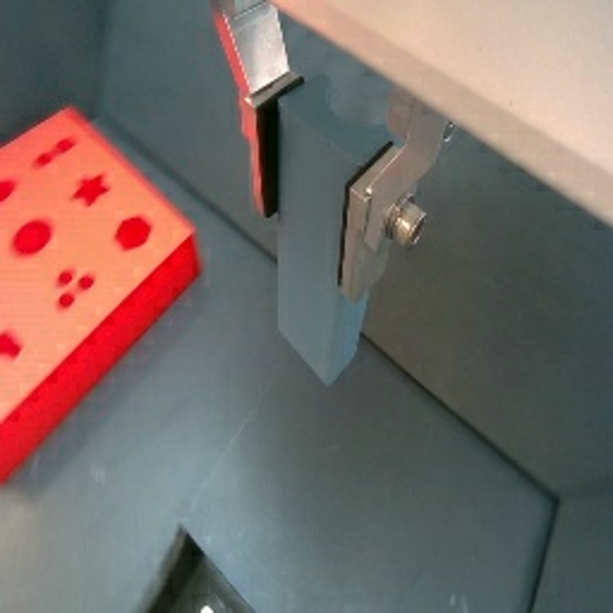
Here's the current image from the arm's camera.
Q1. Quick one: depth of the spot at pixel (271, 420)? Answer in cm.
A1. 34.4

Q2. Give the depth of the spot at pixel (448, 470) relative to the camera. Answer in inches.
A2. 13.0

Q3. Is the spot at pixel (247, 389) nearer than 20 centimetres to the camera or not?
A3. No

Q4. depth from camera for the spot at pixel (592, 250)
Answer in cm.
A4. 28.9

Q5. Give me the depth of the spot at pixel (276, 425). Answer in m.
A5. 0.342

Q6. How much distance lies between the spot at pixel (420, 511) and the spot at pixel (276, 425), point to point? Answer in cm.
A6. 13.5

